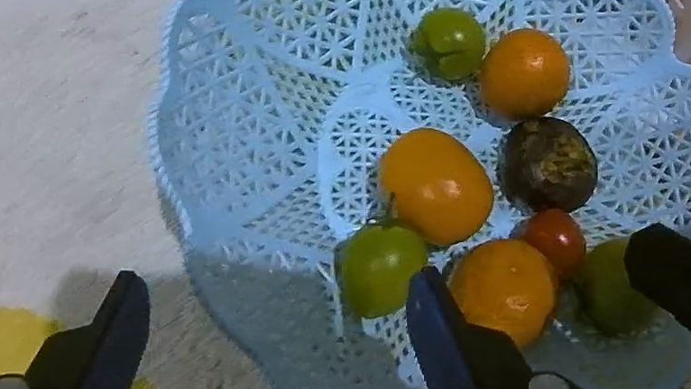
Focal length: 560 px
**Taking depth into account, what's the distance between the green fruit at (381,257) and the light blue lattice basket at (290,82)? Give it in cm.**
about 7.6 centimetres

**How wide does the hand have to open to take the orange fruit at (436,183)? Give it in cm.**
about 4.1 centimetres

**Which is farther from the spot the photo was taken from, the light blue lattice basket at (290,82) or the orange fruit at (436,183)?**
the light blue lattice basket

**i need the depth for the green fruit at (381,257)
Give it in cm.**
about 16.6 centimetres

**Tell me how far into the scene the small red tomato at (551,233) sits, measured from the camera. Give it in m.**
about 0.178 metres

